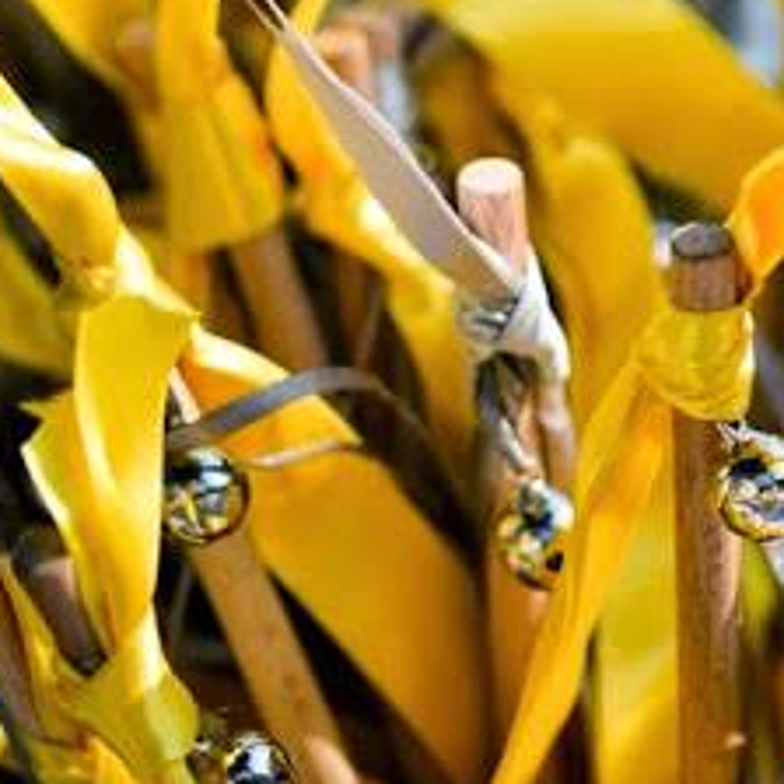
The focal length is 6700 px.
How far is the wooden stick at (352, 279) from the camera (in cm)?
88.8
